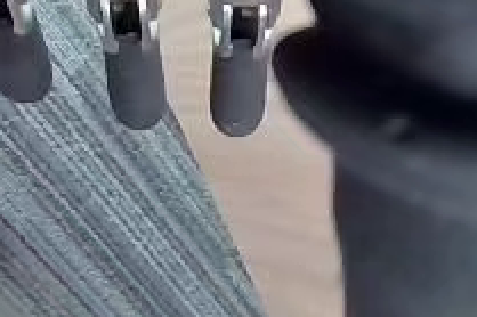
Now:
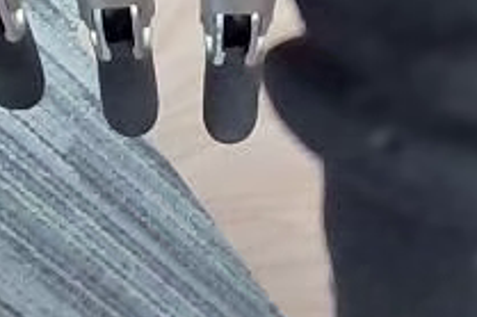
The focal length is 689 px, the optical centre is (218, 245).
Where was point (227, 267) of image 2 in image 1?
[201, 209]
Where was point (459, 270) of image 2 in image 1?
on the gripper
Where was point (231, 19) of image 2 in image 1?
on the gripper
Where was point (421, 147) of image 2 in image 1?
on the gripper
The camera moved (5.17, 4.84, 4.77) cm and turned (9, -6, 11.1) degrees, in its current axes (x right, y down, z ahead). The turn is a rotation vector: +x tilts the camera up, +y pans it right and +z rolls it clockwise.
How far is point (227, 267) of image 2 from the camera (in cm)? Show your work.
Match in image 1: (201, 209)
Lens distortion: small
Without the rotation = (201, 209) rotated by (-9, 6, -11.1) degrees = (277, 314)
Parallax in x = 277 - 227 = 50 px
Pixels from centre = 277 - 218 = 59 px
Depth = (focal length · move right - pixels from centre · move ahead) / parallax = (689 · 5.17 - 59 · 4.77) / 50 = (3562.13 - 281.43) / 50 = 3280.7 / 50 = 65.6 cm
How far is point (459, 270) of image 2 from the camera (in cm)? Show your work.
Match in image 1: it moves with the camera, so can't triangulate
Depth ≈ 5.2 cm
